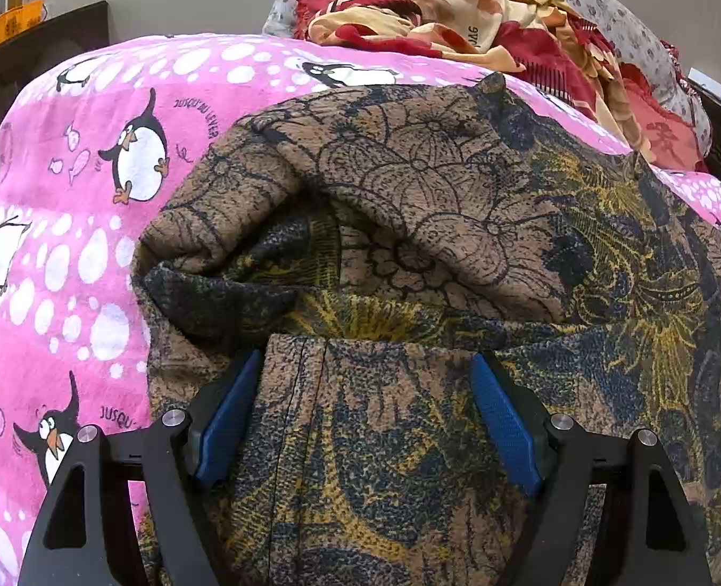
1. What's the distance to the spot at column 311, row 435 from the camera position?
83 millimeters
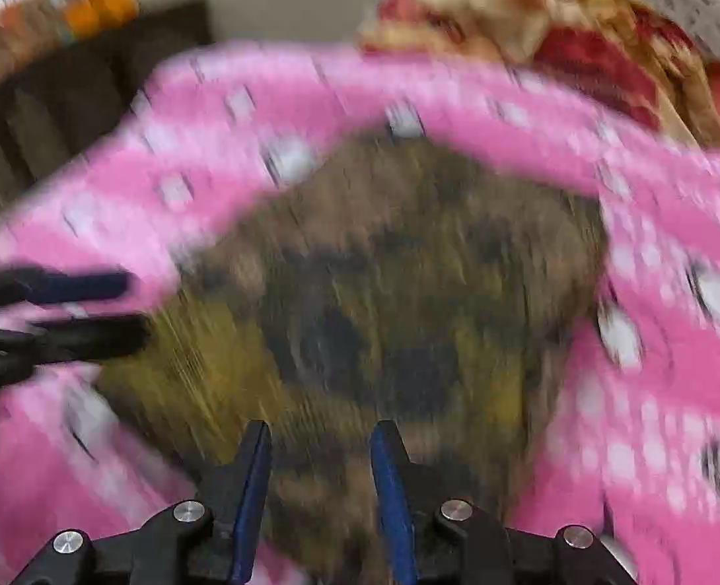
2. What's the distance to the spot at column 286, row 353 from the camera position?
179 millimeters
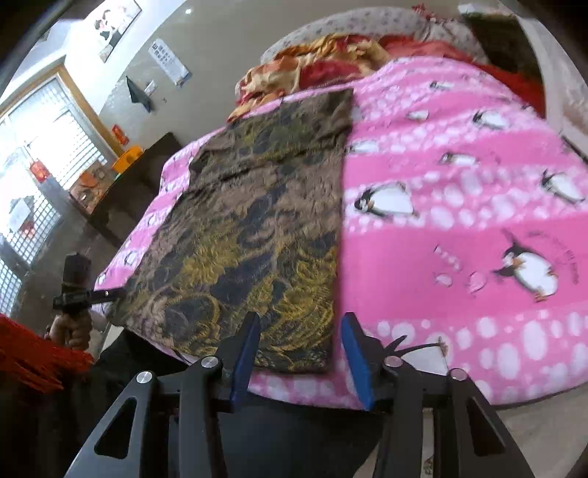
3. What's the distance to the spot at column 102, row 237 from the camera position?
1628 millimeters
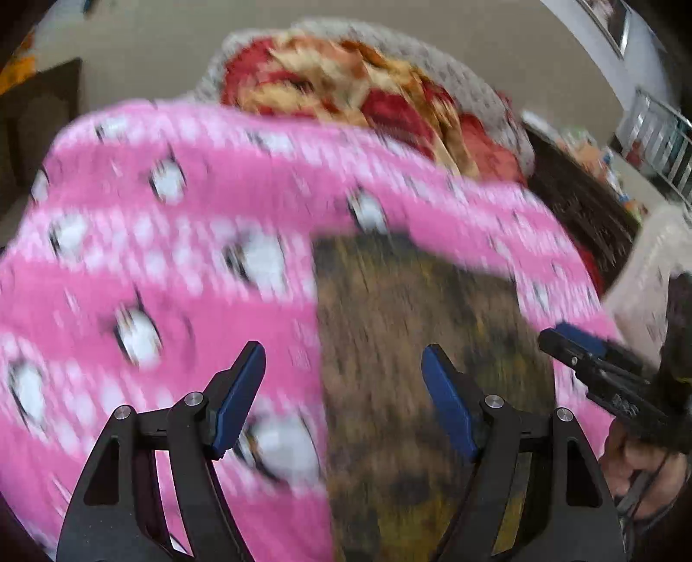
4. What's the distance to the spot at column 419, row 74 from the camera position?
630 millimeters
